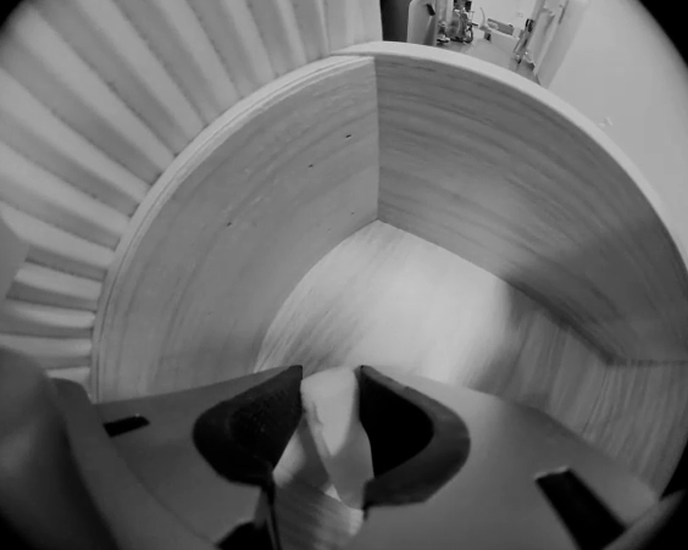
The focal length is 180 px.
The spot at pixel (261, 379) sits 0.076 m from the camera.
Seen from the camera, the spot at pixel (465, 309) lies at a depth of 0.103 m.
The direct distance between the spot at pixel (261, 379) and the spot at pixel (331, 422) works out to 0.044 m.
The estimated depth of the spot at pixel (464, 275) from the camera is 0.108 m.
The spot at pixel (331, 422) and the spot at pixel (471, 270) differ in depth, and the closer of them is the spot at pixel (331, 422).
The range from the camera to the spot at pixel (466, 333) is 0.099 m.
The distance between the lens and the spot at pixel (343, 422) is 0.085 m.
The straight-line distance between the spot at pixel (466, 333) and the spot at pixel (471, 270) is 0.040 m.
